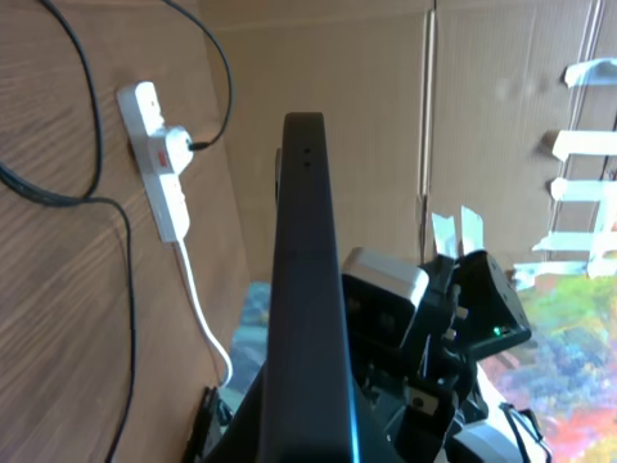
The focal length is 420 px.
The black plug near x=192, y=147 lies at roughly 530 millimeters from the camera.
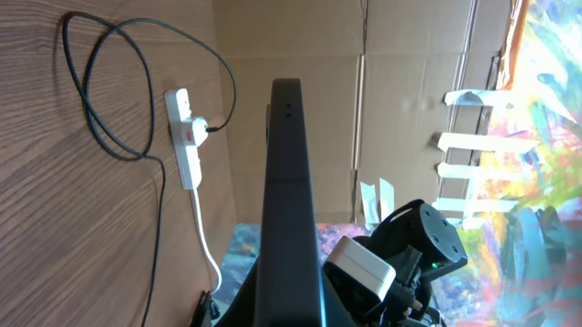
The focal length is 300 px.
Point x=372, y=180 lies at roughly 1056 millimeters from the camera.
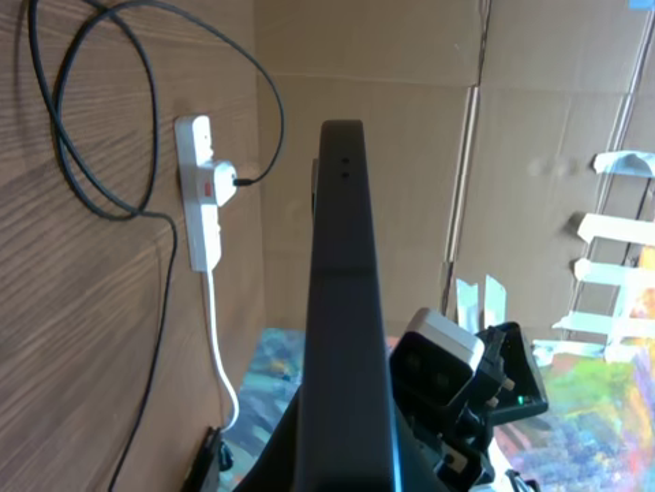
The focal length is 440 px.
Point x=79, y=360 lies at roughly 385 millimeters from the camera.
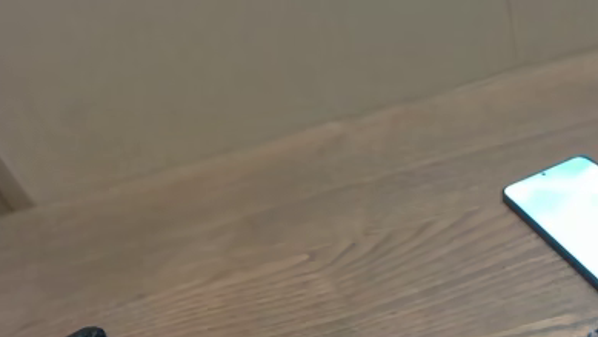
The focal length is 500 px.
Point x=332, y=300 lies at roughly 354 millimeters from the camera.
